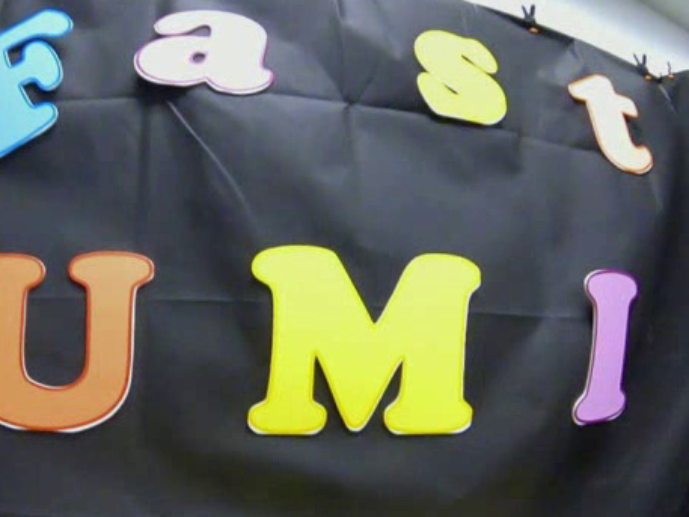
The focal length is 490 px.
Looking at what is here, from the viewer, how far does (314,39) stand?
0.795 meters

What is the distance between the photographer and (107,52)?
68.9 centimetres

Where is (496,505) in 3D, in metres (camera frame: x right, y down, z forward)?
(0.280, 0.421, 0.671)

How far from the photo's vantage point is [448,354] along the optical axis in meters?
0.694

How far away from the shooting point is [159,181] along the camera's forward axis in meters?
0.655

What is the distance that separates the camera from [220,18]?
29.72 inches

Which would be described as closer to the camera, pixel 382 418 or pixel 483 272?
pixel 382 418

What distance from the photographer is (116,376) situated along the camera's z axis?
56.4 cm

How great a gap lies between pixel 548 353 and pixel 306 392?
1.319 feet

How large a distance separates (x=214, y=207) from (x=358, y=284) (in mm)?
233

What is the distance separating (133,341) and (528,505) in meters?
0.706

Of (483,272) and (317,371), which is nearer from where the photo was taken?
(317,371)

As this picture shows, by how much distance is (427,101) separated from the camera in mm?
808

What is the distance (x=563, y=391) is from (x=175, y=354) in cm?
61.1

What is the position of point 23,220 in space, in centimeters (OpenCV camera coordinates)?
(-44.5, -8.7, 58.3)

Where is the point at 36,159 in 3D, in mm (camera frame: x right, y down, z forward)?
(-438, -200, 614)

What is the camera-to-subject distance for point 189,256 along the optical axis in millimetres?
637

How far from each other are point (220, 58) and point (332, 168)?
0.281 m

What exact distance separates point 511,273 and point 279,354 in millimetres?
404

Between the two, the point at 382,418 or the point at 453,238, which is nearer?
the point at 382,418

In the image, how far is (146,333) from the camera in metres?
0.592
